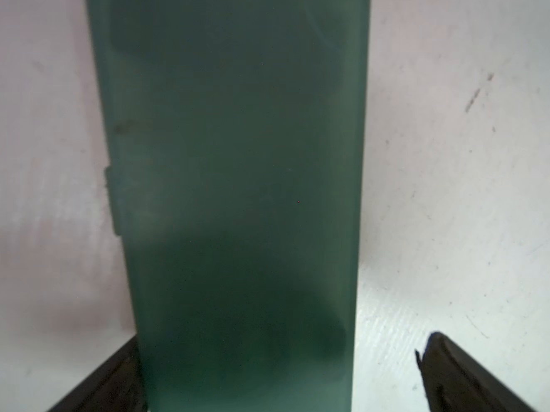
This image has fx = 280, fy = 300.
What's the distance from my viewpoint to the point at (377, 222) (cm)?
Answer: 12 cm
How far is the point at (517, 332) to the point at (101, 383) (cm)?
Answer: 19 cm
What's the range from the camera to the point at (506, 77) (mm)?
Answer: 107 mm
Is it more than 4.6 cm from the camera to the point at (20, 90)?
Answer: yep
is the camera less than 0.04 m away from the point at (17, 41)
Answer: nope
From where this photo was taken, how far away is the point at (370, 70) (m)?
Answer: 0.10 m
